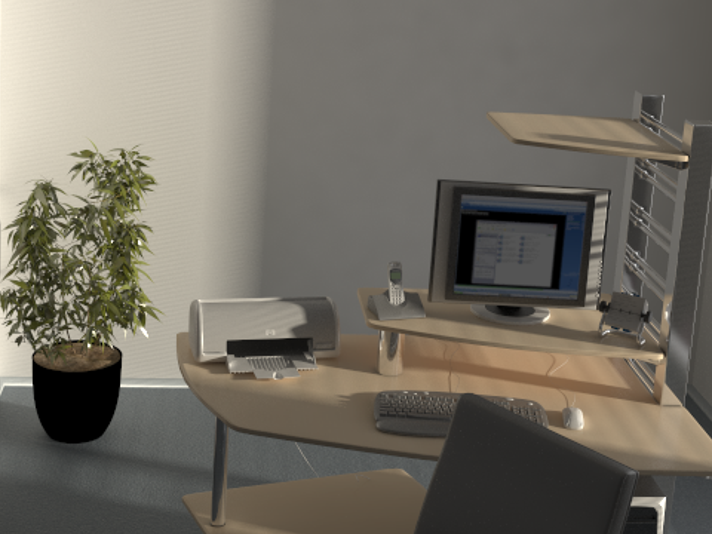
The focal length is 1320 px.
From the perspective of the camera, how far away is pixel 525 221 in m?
3.88

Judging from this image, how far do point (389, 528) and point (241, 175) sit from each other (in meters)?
1.91

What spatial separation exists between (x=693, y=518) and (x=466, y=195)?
168 cm

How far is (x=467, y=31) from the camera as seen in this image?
17.5ft

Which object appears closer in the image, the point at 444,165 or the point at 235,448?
the point at 235,448

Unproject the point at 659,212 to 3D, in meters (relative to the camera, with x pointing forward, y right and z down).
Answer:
(5.64, 1.31, -0.23)

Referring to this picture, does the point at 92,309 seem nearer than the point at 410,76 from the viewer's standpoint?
Yes

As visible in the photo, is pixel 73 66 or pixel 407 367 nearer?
pixel 407 367

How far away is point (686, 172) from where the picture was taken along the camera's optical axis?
363 cm

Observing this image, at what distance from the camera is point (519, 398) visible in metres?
3.82

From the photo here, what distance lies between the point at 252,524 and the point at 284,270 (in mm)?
1741

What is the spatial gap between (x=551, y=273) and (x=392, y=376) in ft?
1.84

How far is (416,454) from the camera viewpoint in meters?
3.44

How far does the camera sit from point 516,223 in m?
3.88

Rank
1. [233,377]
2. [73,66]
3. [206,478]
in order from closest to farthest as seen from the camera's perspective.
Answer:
1. [233,377]
2. [206,478]
3. [73,66]

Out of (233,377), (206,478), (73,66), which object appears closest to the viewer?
(233,377)

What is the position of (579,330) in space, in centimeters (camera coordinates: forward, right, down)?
(393, 67, 19)

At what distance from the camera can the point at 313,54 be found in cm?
529

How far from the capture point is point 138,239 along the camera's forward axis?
4984 mm

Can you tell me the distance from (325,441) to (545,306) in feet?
2.88

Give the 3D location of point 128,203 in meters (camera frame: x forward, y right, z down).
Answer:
(4.91, -0.84, -0.24)

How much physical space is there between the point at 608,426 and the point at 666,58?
2293 mm

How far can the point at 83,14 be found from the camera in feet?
16.9
